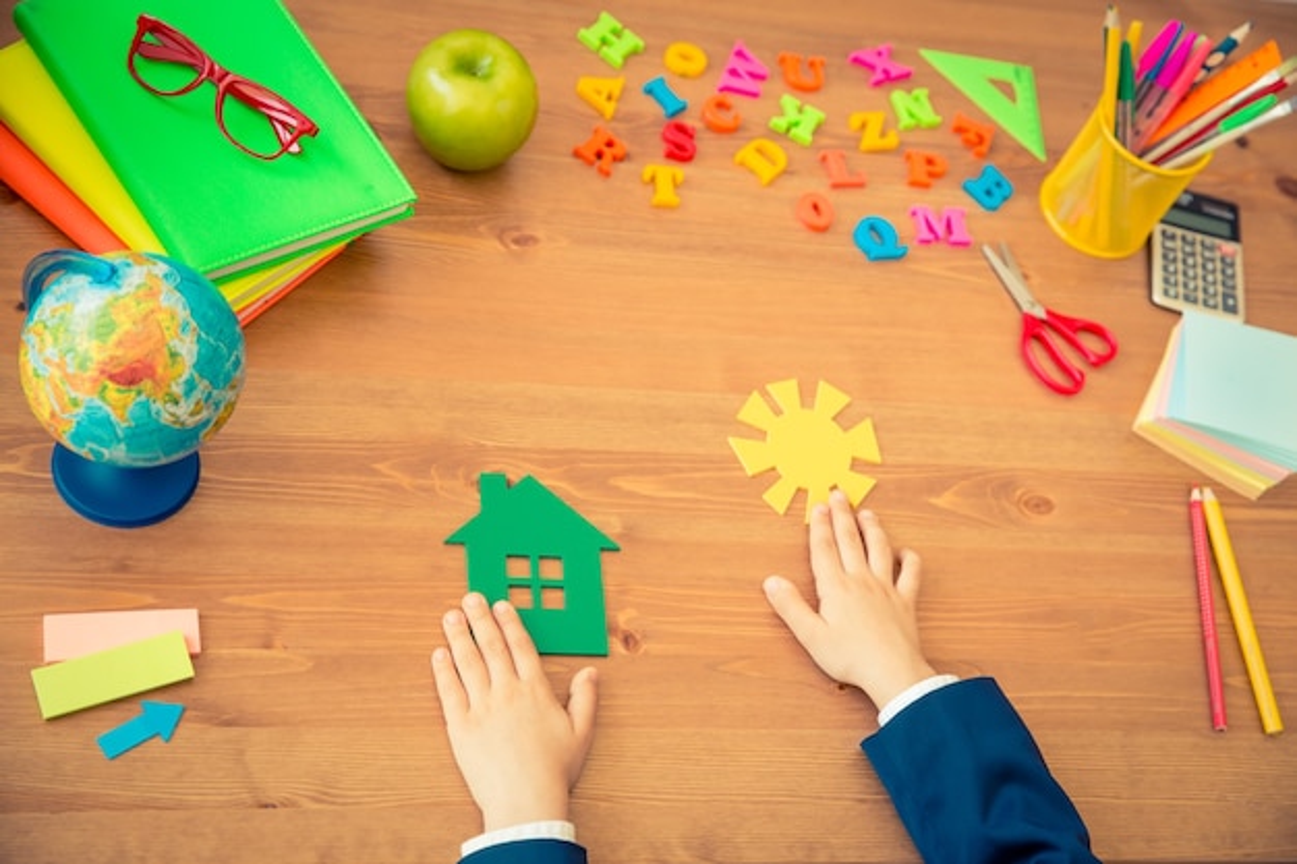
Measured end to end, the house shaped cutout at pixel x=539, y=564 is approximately 13.3cm.
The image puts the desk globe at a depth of 91.9cm.
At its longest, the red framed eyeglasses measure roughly 12.5cm.
